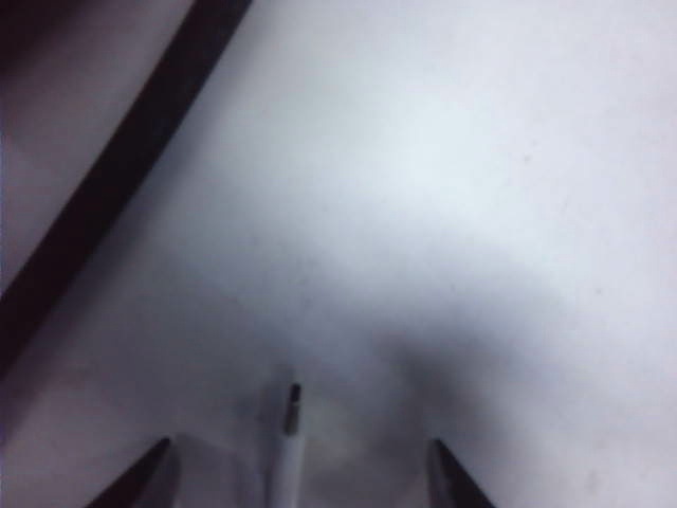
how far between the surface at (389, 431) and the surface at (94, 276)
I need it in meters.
0.070 m.
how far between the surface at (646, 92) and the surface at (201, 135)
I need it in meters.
0.091 m.
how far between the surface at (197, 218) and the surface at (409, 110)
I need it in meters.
0.048 m.
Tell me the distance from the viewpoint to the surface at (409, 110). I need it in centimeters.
9.7 cm.
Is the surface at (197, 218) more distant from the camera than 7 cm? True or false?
True.
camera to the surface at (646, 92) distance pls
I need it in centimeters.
9.9 cm.
